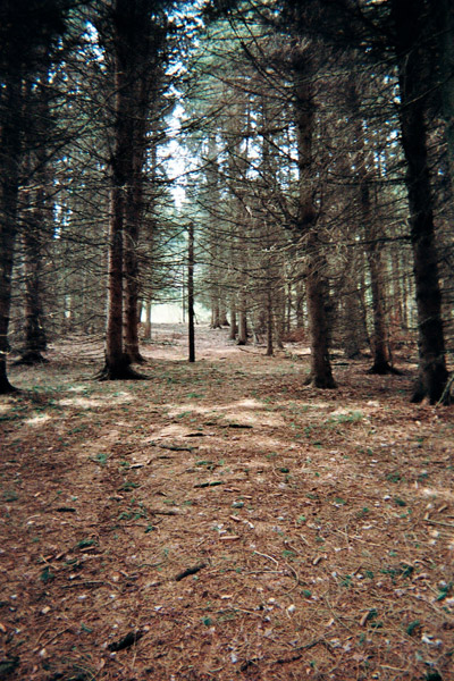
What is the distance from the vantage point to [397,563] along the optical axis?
2.73 metres

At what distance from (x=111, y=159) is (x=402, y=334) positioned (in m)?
12.8

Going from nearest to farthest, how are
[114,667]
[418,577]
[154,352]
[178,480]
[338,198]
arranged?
1. [114,667]
2. [418,577]
3. [178,480]
4. [338,198]
5. [154,352]

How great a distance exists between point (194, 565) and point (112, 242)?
27.8 ft

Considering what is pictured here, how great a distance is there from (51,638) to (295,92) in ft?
29.5

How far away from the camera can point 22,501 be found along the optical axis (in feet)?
12.0

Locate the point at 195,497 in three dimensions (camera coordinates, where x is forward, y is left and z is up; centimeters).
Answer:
(379, 34, -174)

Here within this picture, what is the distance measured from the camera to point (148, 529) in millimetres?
3230

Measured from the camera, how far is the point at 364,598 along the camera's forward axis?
238 cm

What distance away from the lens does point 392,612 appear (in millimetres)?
2258

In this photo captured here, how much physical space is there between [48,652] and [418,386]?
727 centimetres

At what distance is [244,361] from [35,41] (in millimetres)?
12694

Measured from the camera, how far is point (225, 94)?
941cm

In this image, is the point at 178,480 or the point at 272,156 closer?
the point at 178,480

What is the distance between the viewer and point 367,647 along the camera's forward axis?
202 centimetres

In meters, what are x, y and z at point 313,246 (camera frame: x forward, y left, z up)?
(7.13, -1.81, 1.95)

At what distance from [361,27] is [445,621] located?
20.5 feet

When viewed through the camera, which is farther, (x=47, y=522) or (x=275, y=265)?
(x=275, y=265)

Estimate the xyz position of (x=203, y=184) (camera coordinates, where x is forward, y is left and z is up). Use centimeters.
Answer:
(866, 59, 395)

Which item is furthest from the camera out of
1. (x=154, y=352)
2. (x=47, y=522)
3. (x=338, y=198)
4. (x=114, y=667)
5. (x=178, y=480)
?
(x=154, y=352)

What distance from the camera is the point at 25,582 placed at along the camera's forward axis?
252cm

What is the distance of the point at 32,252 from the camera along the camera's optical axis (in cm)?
884

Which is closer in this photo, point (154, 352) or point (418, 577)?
point (418, 577)
